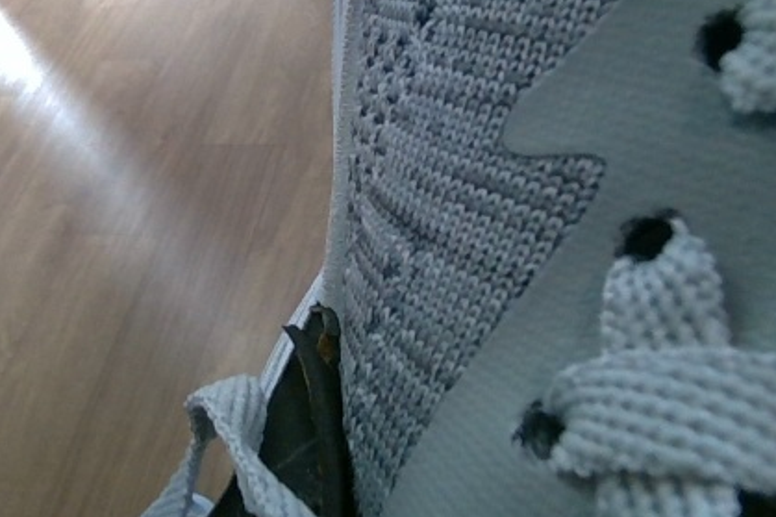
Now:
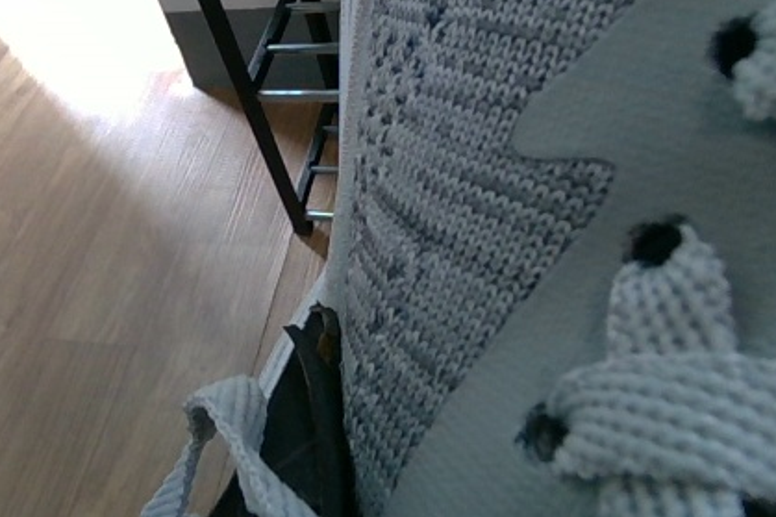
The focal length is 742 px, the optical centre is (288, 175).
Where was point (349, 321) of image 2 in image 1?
on the gripper
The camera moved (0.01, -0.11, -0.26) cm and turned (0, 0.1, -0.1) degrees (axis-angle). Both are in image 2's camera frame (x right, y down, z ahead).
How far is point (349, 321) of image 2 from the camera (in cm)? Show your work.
Match in image 1: it moves with the camera, so can't triangulate
Estimated depth ≈ 8.2 cm
